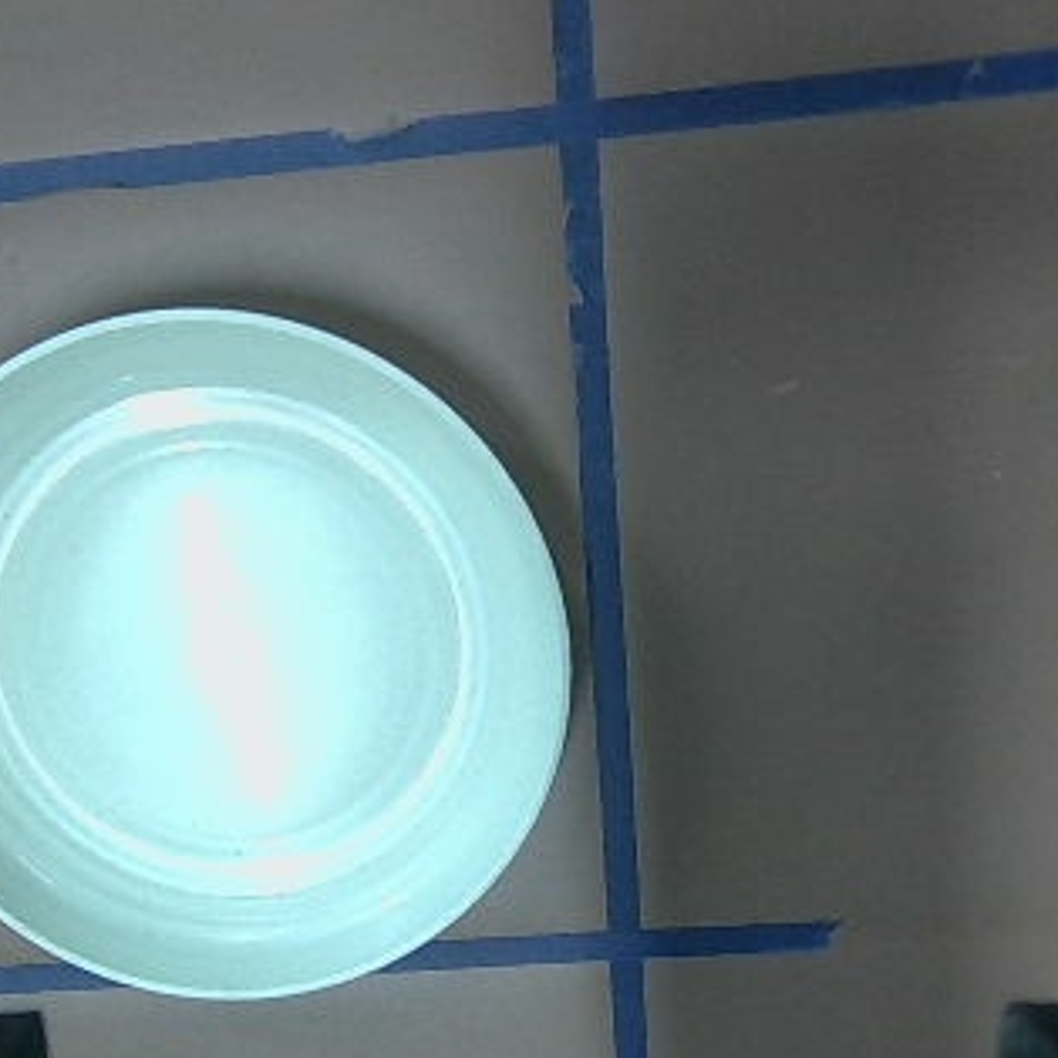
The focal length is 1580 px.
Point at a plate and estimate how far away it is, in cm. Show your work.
Location: (213, 625)
Endpoints: (212, 311), (212, 995)
Span in the image = 995 - 311 = 684 px
Physical span ~ 19.5 cm
Distance from the camera = focal length * physical span / span in the image = 1580 * 19.5 / 684 = 45.0 cm
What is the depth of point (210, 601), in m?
0.443
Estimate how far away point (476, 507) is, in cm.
42.0
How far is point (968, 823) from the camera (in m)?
0.455
